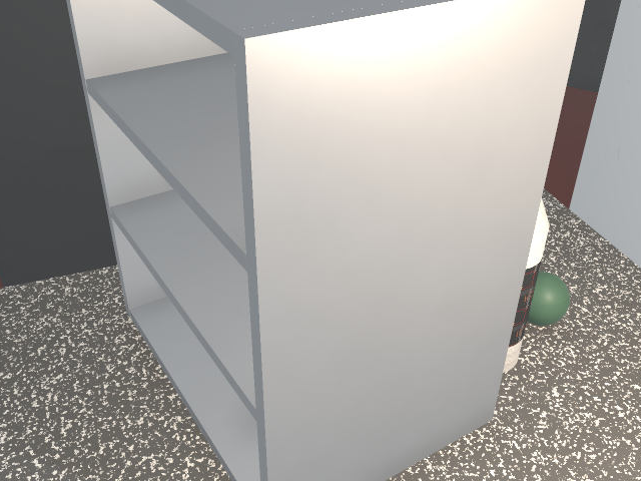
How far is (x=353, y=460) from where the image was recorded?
0.634 m

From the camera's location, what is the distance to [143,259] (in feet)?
2.363

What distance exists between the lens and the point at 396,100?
44.5 cm

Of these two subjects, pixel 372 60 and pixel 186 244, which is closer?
pixel 372 60

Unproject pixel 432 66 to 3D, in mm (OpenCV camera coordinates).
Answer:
(71, -111, 447)

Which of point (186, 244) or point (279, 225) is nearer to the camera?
point (279, 225)

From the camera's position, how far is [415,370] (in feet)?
2.019

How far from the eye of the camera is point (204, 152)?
1.897 feet

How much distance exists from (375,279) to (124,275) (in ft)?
1.375

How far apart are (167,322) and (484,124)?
1.625ft

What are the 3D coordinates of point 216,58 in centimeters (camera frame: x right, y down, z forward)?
(-11.0, -19.4, 75.3)

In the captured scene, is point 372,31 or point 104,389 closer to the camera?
point 372,31

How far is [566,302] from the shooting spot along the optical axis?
2.751ft

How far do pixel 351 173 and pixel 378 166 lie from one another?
0.022 metres

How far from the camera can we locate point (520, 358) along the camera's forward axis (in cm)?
82.5

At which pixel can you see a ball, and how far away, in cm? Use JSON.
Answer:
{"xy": [549, 300], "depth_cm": 83.0}

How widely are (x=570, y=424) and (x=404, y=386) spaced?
0.786 feet

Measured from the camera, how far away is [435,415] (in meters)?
0.675
